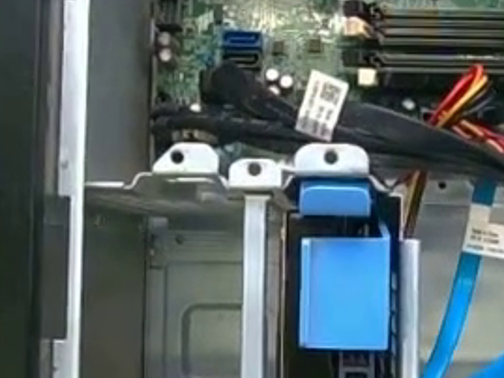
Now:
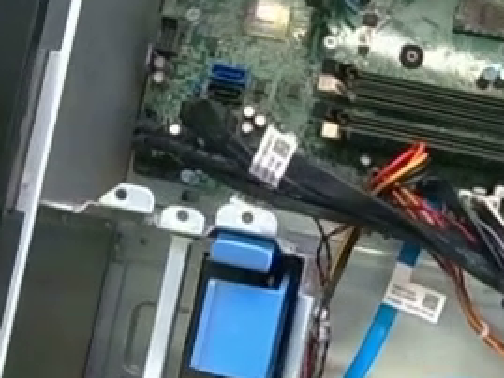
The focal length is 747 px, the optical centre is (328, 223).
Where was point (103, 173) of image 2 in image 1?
[127, 161]
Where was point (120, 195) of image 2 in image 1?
[176, 158]
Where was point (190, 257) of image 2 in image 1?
[269, 218]
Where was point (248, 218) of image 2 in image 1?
[331, 157]
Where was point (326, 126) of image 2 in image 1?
[362, 73]
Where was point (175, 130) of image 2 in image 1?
[195, 108]
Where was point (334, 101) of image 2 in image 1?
[363, 47]
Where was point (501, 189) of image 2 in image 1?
out of view
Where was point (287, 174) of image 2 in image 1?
[340, 123]
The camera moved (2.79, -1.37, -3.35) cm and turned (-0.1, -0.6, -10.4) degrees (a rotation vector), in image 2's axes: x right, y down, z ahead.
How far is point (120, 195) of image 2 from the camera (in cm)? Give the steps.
In image 1: (176, 158)
Lens distortion: small
Without the rotation = (176, 158) rotated by (0.1, 0.6, 10.4) degrees = (198, 131)
Parallax in x = 198 - 120 = 78 px
Pixels from centre = 198 - 328 = -130 px
Depth = (focal length * move right - pixels from centre * move ahead) / parallax = (747 * 2.79 - (-130) * (-3.35)) / 78 = (2084.13 - 435.5) / 78 = 1648.63 / 78 = 21.1 cm
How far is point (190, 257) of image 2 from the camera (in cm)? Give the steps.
In image 1: (269, 218)
Lens distortion: small
Without the rotation = (269, 218) rotated by (0.1, 0.6, 10.4) degrees = (279, 207)
Parallax in x = 279 - 190 = 89 px
Pixels from centre = 279 - 328 = -49 px
Depth = (focal length * move right - pixels from centre * move ahead) / parallax = (747 * 2.79 - (-49) * (-3.35)) / 89 = (2084.13 - 164.15) / 89 = 1919.98 / 89 = 21.6 cm
